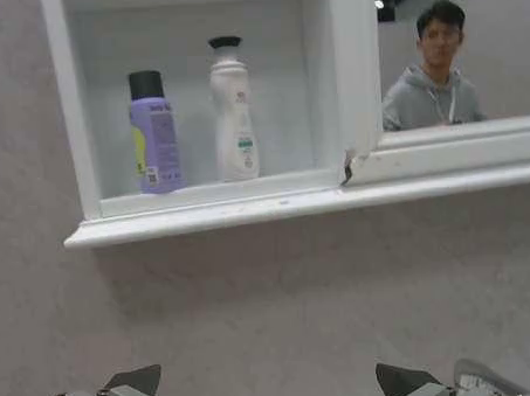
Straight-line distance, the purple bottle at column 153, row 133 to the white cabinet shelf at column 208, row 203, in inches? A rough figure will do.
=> 4 inches
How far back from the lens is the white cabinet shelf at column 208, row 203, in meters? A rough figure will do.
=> 0.48 meters
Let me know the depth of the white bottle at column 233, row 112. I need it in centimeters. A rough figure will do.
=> 48 centimeters
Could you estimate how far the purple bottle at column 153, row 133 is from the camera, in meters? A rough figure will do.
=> 0.47 meters
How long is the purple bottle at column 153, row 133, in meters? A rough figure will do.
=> 0.12 meters
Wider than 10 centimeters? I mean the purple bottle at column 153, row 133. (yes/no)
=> No
